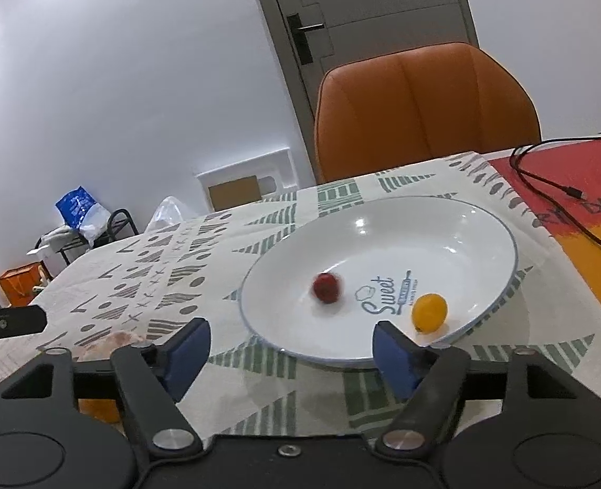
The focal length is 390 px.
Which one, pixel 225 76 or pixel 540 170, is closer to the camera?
pixel 540 170

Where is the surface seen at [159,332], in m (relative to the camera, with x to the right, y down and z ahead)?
(-0.131, 0.082, 0.342)

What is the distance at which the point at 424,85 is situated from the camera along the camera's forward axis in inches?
29.58

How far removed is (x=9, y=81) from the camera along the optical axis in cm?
164.4

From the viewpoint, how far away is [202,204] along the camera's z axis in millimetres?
1908

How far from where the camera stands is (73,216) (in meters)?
1.777

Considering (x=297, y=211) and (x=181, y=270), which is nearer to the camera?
(x=181, y=270)

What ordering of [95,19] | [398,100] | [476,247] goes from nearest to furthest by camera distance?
1. [476,247]
2. [398,100]
3. [95,19]

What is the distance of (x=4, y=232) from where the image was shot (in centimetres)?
210.8

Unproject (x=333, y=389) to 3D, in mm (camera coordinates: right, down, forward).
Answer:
(21, 90, 233)

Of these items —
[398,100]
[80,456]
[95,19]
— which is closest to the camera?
[80,456]

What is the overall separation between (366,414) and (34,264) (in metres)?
2.544

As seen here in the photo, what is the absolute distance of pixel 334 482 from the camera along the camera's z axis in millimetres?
49

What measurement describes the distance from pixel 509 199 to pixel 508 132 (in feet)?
1.534

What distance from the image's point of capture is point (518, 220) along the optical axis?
300 mm

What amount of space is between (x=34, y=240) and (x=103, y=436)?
8.753ft

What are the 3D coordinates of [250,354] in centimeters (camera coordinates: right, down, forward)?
(-3.7, 8.2, 28.0)

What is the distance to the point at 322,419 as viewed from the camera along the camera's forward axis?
0.702 feet

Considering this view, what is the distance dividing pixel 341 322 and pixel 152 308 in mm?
205

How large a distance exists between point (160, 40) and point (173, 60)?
0.123m

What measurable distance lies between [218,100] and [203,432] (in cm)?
168.1

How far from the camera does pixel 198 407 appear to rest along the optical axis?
247 millimetres

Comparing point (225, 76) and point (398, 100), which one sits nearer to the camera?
point (398, 100)
